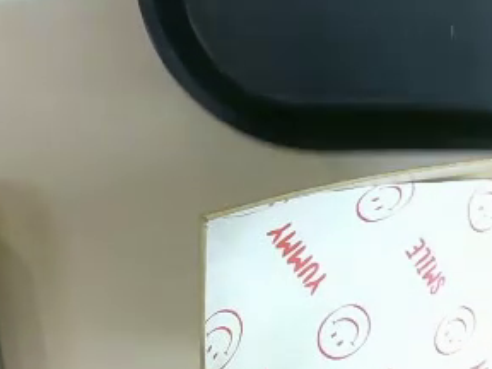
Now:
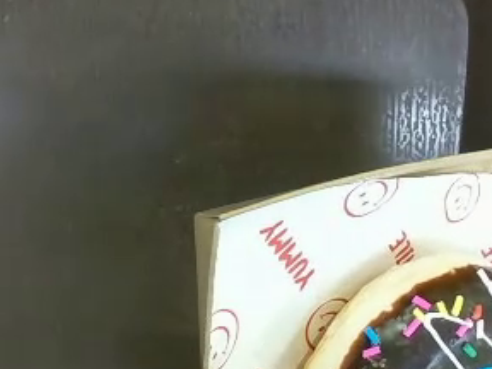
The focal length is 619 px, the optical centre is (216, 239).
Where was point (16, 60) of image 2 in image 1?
out of view
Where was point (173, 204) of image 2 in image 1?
out of view
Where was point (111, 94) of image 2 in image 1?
out of view
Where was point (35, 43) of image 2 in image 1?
out of view
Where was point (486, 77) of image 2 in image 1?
out of view
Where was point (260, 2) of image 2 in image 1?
out of view
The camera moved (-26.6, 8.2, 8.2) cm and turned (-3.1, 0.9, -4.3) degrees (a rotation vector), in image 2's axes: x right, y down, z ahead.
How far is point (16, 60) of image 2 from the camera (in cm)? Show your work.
In image 1: out of view, so can't triangulate
Depth ≈ 27.3 cm
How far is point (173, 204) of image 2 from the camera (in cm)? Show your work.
In image 1: out of view, so can't triangulate
Depth ≈ 29.1 cm
